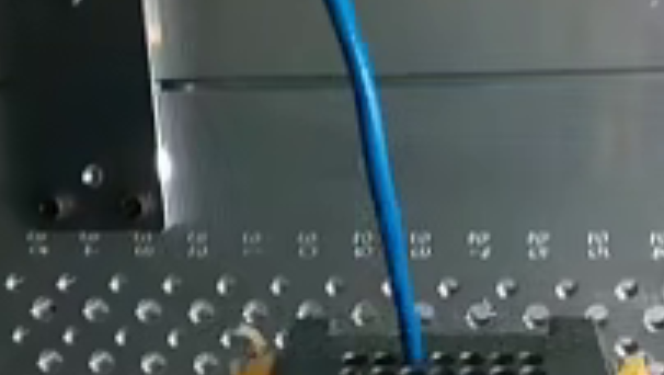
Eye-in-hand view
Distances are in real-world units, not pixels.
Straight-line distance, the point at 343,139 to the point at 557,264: 8.3 cm.
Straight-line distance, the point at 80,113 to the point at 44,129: 1.6 cm.
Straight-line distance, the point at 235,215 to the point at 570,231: 11.6 cm.
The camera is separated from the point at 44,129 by 35.7 cm.
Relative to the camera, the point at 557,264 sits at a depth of 32.5 cm.
